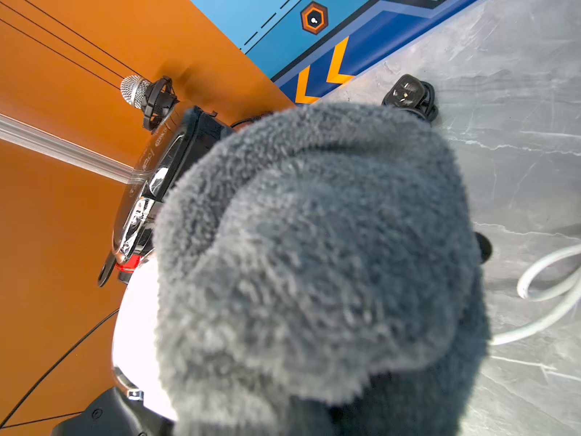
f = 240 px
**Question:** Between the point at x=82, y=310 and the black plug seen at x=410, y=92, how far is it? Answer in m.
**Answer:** 0.916

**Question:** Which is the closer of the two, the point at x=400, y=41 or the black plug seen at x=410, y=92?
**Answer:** black plug seen at x=410, y=92

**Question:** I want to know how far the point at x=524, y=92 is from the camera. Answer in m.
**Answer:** 0.253

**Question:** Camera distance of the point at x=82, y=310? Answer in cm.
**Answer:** 70.4

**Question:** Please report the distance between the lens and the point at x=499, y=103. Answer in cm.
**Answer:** 26.7

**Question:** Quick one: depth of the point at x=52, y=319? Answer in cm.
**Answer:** 66.1

